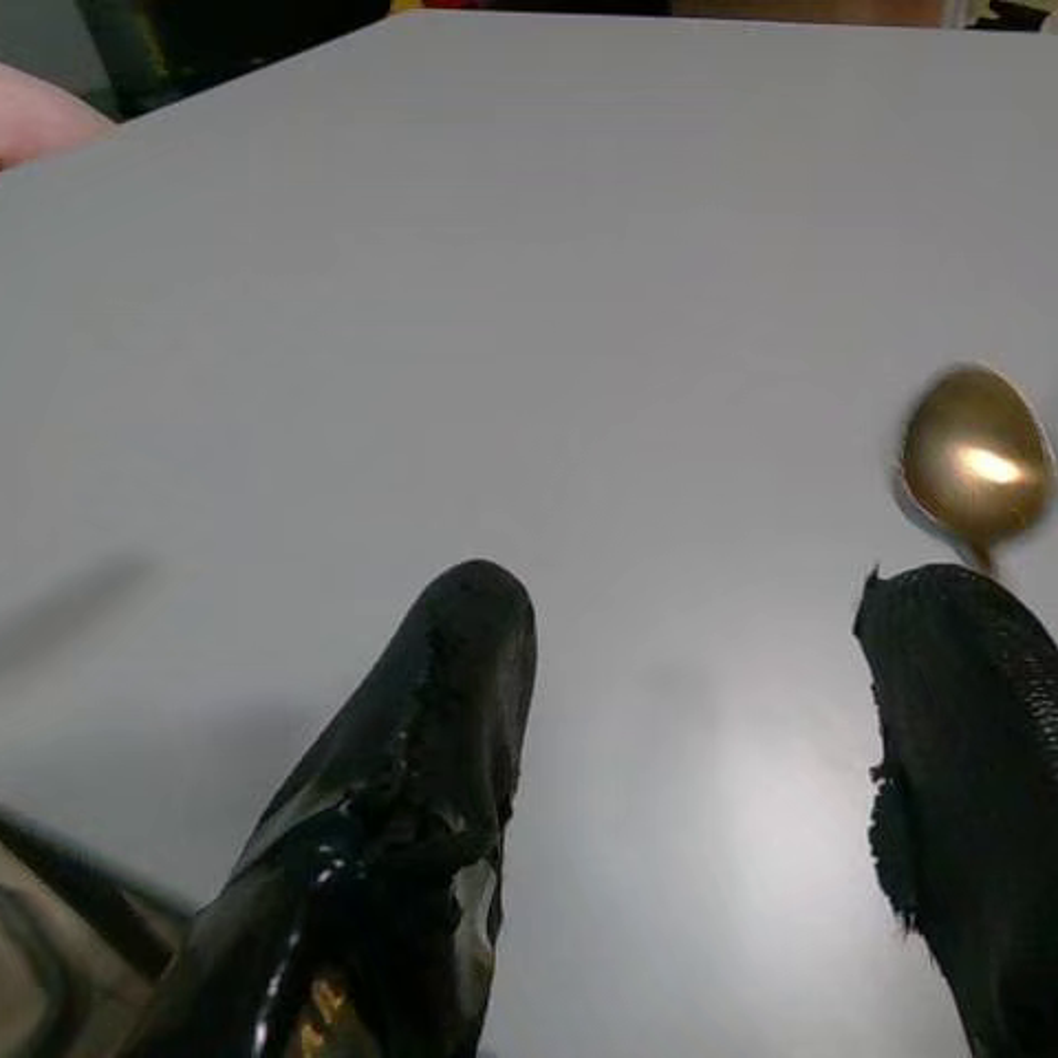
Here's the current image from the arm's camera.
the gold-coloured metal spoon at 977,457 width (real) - 4.4cm.
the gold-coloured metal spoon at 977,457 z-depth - 22.5cm.
